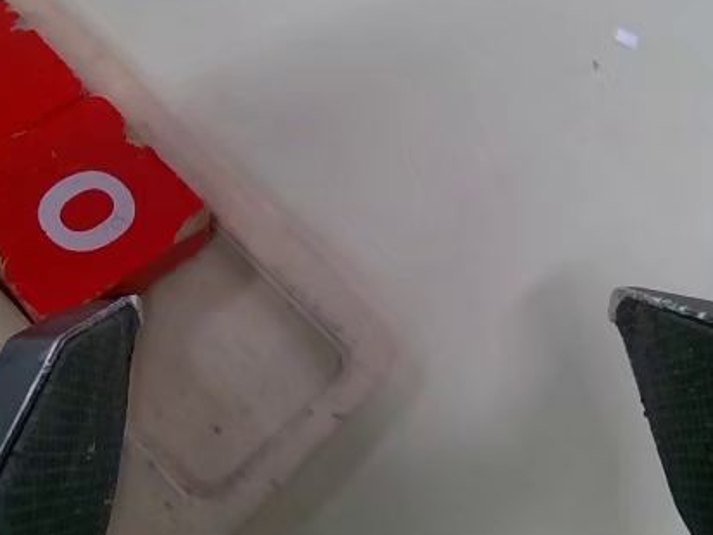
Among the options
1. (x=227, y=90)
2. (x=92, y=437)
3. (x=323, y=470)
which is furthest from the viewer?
(x=227, y=90)

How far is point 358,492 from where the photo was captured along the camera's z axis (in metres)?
0.105

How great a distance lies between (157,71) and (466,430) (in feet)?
0.281

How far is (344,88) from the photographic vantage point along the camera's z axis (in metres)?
0.136

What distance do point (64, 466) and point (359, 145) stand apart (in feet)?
0.272

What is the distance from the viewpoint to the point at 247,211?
11.8cm

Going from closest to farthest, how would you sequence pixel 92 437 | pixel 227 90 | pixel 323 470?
pixel 92 437, pixel 323 470, pixel 227 90

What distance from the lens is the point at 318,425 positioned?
0.106 m

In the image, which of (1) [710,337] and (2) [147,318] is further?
(2) [147,318]

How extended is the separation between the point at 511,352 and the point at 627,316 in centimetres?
2.1

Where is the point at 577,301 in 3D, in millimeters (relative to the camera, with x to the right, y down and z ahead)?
(39, 6, 127)

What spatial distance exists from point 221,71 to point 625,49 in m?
0.090

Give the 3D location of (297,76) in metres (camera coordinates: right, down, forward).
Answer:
(-0.012, -0.038, 0.134)

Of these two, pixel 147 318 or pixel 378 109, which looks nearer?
pixel 147 318

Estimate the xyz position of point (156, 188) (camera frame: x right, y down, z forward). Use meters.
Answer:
(-0.033, -0.013, 0.111)

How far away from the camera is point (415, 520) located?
105 mm

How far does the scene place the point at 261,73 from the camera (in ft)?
0.435

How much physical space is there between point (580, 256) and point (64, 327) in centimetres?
9.3

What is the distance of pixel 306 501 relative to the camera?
0.102 meters

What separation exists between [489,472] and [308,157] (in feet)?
0.207

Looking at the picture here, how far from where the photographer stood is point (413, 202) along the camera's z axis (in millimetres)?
128

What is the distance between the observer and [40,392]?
65 millimetres

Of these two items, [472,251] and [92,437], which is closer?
[92,437]
